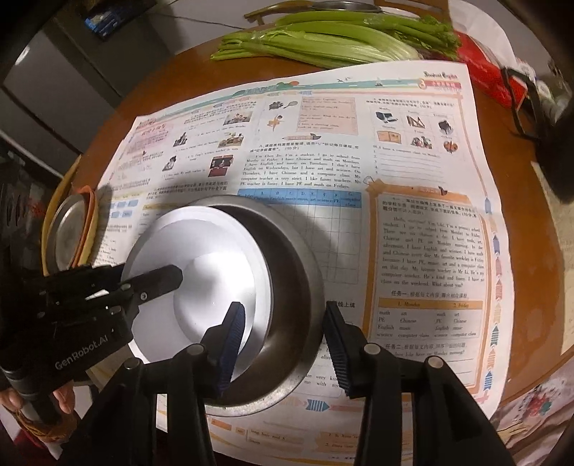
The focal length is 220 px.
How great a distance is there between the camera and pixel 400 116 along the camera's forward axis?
7.14 inches

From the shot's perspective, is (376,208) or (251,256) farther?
(376,208)

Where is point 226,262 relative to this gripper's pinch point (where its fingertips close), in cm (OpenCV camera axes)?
(-4.2, -2.8, 2.3)

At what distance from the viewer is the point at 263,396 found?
4.07 inches

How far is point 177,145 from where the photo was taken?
0.239 meters

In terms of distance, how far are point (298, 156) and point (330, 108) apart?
0.080 meters

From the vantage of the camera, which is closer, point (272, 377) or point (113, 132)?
point (272, 377)

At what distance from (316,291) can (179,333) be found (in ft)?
0.356

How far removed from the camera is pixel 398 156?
0.170m

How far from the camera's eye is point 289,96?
0.722ft

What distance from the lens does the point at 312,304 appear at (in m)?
0.114

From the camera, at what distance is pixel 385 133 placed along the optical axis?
7.08 inches

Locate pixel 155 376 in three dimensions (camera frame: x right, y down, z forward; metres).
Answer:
(-0.048, 0.047, 0.062)

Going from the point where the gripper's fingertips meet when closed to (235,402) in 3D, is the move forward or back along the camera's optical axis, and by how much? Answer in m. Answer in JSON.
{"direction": "back", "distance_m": 0.026}

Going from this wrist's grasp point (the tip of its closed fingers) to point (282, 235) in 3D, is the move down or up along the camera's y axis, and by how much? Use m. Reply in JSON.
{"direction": "up", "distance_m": 0.045}

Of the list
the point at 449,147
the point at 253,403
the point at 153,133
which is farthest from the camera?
the point at 153,133

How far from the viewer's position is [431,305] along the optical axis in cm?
13.2

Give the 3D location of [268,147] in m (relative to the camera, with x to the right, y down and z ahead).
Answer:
(-0.016, -0.102, 0.201)

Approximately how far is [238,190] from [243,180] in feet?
0.035

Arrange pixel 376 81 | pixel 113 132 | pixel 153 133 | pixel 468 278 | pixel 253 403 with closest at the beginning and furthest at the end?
pixel 253 403, pixel 468 278, pixel 376 81, pixel 153 133, pixel 113 132

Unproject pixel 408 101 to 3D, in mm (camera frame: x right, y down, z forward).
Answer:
(142, -171, 180)

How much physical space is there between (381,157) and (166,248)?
0.193 metres

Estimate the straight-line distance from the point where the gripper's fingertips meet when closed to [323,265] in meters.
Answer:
0.047

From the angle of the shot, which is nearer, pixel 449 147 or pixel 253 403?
pixel 253 403

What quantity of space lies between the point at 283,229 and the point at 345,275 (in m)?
0.060

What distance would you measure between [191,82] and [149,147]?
17.6 centimetres

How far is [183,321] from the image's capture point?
14.9 centimetres
